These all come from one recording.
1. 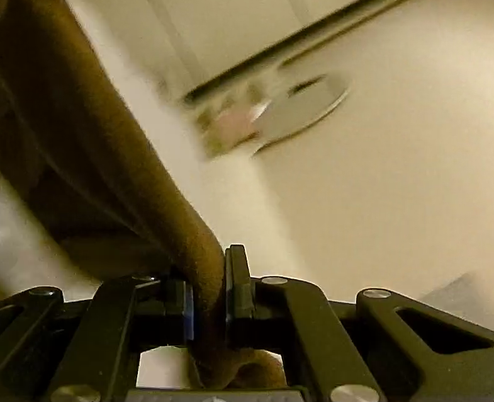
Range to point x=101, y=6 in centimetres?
The depth is 202 cm.
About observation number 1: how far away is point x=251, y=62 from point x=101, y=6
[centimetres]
I'd say 86 cm.
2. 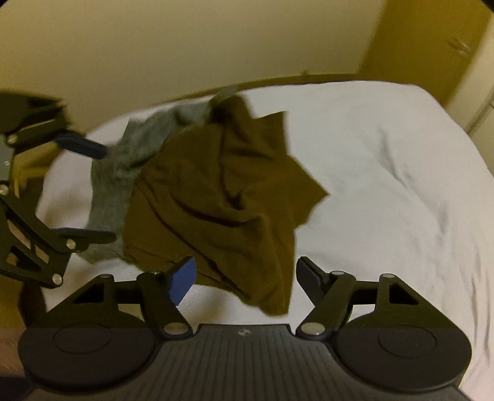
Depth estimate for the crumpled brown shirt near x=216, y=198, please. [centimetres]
The camera is 23 cm from the crumpled brown shirt near x=216, y=198.
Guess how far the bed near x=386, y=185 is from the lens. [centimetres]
It's about 38 cm away.
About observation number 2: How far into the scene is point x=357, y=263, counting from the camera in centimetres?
Looks like 30 cm.
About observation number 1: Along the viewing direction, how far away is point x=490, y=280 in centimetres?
Its depth is about 99 cm.
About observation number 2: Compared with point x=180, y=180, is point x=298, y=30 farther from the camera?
yes
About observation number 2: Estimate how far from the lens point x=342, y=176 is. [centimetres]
Approximately 38 cm.
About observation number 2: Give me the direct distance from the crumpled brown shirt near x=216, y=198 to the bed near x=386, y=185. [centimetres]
Around 33 cm, point to point.
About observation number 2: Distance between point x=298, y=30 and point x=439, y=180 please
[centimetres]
It comes to 138 cm.
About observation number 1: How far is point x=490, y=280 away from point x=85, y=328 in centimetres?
My estimate is 110 cm.
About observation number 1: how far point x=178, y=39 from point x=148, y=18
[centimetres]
Estimated: 19 cm.
